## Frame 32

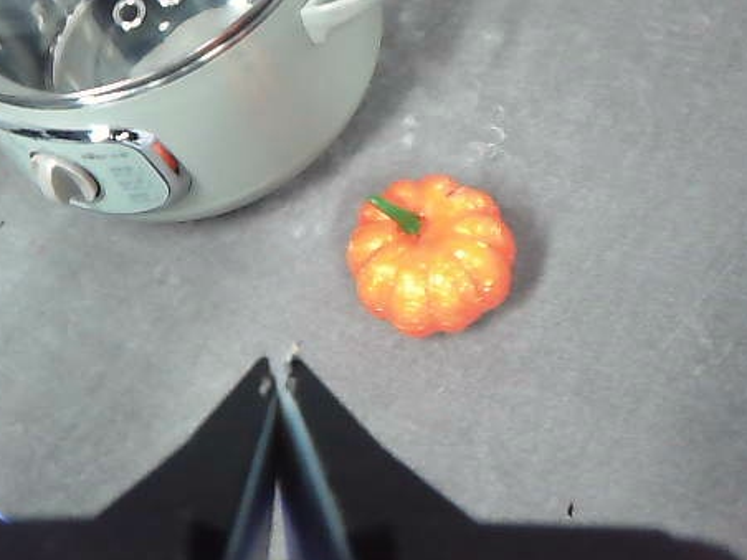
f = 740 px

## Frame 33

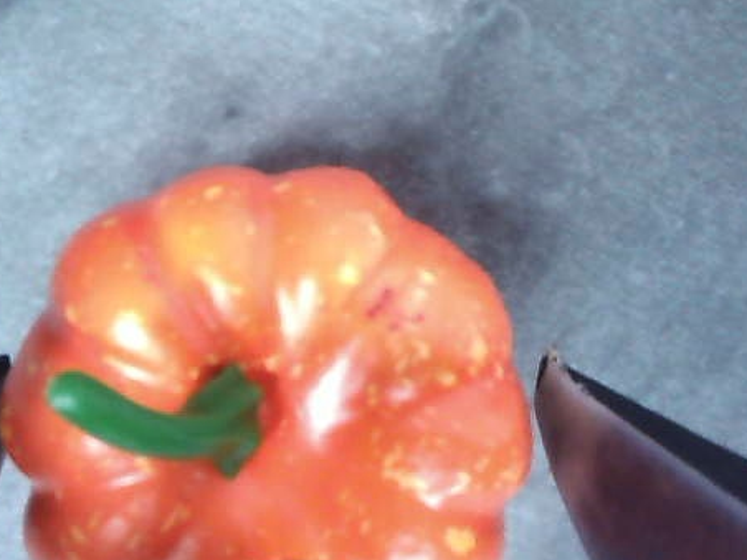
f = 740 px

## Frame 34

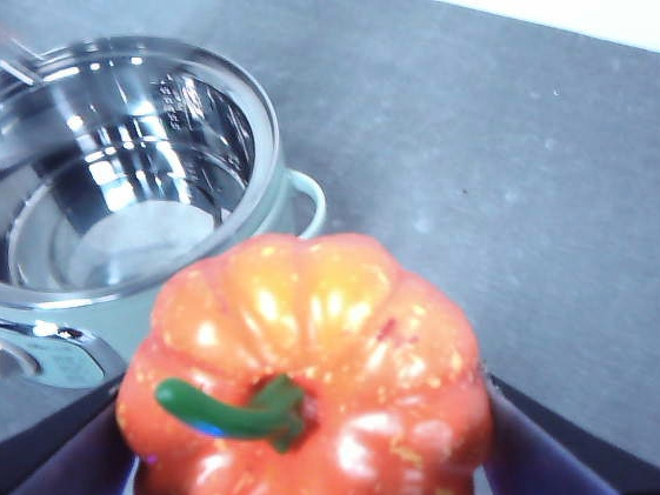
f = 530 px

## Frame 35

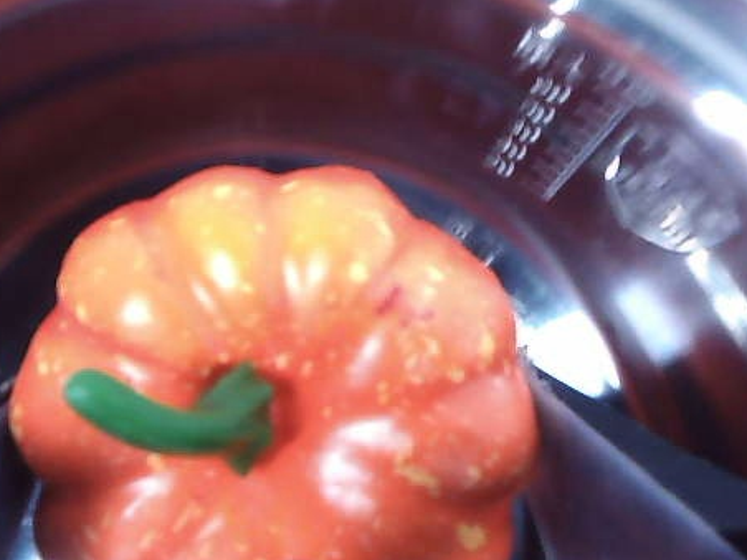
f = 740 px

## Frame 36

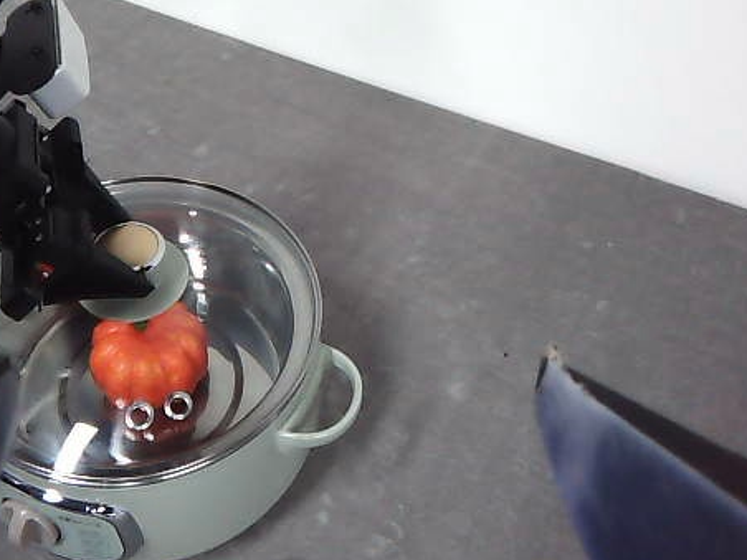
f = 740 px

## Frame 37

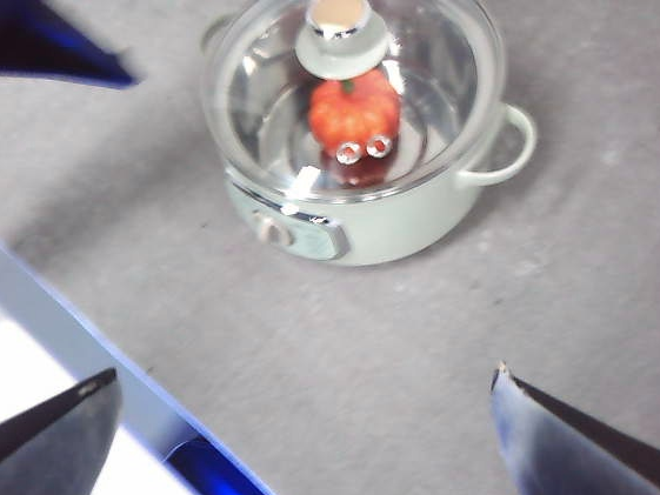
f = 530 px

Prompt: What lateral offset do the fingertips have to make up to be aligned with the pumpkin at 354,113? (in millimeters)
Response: Right 40 millimeters.

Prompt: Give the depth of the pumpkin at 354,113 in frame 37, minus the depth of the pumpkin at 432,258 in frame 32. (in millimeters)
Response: 81 millimeters.

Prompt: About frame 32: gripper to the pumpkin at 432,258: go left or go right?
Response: Right.

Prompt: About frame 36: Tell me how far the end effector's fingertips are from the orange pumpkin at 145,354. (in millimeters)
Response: 373 millimeters.

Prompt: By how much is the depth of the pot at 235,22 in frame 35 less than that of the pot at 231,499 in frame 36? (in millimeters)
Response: 284 millimeters.

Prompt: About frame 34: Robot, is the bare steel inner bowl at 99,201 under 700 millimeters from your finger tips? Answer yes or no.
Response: Yes.

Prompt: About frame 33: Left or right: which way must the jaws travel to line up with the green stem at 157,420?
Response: Left.

